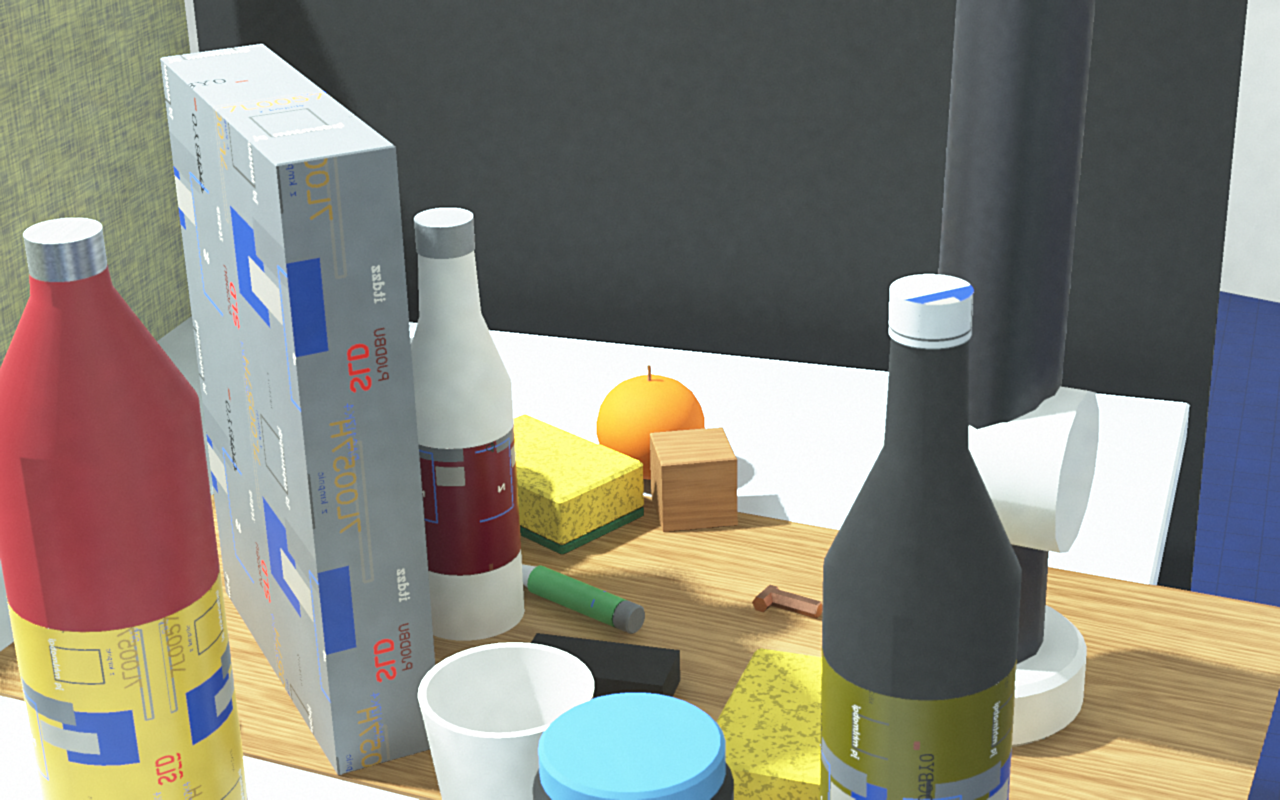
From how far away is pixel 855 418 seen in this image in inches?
53.96

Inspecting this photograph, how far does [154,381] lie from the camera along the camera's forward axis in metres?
0.82

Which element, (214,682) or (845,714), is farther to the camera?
(214,682)

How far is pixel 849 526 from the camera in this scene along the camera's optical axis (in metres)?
0.79

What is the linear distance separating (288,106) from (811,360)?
64.1 cm

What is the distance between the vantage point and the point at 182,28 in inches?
59.51

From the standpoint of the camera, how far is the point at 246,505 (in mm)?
1071

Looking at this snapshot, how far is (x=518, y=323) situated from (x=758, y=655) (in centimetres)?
60.1

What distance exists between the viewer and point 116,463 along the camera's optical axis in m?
0.81

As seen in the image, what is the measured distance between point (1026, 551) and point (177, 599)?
402mm

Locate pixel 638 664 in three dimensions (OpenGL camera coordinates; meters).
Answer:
(-0.001, -0.135, -1.055)

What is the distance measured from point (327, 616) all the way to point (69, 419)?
20.4 centimetres

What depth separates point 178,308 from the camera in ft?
5.08

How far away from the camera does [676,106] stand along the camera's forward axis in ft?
4.83

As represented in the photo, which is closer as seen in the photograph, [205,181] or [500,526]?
[205,181]

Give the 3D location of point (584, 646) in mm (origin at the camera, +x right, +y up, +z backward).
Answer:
(-29, -128, -1073)
